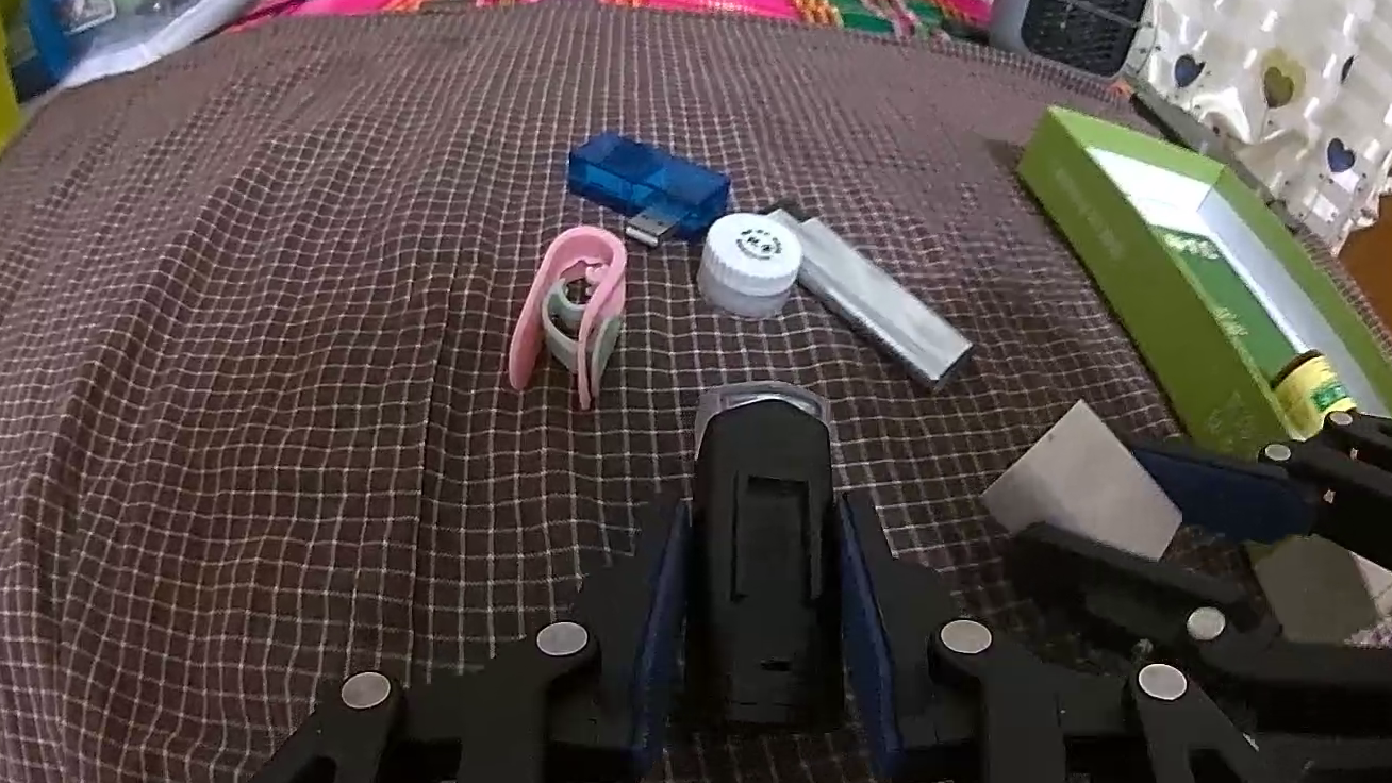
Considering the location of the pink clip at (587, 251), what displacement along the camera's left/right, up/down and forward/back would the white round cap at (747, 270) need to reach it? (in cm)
left: 4.3 centimeters; up: 0.6 centimeters; back: 0.0 centimeters

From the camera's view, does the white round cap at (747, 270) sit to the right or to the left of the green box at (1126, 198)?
left

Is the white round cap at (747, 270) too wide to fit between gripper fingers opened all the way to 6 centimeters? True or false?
false

